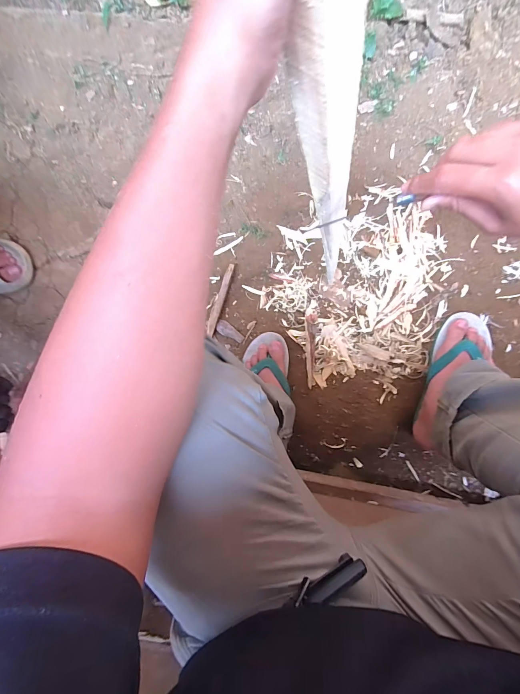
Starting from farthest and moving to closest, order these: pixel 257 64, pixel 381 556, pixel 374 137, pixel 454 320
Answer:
pixel 374 137 > pixel 454 320 > pixel 381 556 > pixel 257 64

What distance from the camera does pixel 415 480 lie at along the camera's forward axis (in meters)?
0.69

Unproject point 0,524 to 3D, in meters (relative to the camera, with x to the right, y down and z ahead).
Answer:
(-0.127, 0.087, 0.153)

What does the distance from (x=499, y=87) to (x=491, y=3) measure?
17.3 centimetres

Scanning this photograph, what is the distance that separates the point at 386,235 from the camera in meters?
0.61

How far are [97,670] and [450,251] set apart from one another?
70.9cm

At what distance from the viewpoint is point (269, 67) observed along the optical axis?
0.547ft

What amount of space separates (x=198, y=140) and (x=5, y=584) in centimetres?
22.0

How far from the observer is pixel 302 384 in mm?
666

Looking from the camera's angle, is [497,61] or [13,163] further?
[13,163]

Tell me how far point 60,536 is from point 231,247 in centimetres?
62.6

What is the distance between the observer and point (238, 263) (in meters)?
0.70

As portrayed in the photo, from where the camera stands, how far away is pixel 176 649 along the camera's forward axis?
0.34 meters

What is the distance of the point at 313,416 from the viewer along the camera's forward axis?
67.0 cm

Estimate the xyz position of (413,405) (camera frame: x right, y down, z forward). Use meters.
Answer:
(0.311, 0.118, 0.635)

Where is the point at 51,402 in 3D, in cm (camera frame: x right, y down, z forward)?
(-10.5, 2.8, 15.8)

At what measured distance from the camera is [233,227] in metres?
0.69

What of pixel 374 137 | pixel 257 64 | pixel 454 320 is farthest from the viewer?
pixel 374 137

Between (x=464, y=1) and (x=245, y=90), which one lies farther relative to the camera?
(x=464, y=1)

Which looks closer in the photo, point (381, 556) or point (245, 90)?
point (245, 90)

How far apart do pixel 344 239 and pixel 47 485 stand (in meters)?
0.60

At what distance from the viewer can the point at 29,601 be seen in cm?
13.0

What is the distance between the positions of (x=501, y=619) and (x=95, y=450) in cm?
35.3
